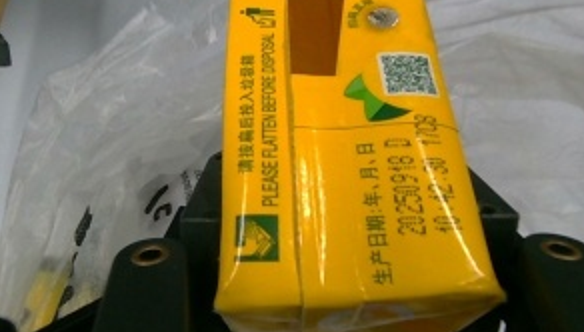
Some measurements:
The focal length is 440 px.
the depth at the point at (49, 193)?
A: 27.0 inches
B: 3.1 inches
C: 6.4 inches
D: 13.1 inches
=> C: 6.4 inches
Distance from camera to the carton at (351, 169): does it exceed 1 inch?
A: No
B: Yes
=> B: Yes
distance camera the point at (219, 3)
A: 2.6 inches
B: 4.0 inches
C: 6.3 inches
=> C: 6.3 inches
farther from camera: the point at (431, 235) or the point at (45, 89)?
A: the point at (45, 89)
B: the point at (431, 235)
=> A: the point at (45, 89)
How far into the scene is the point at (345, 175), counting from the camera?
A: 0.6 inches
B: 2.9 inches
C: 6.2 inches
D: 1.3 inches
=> B: 2.9 inches
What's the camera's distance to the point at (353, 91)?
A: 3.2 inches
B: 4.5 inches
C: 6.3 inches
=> A: 3.2 inches
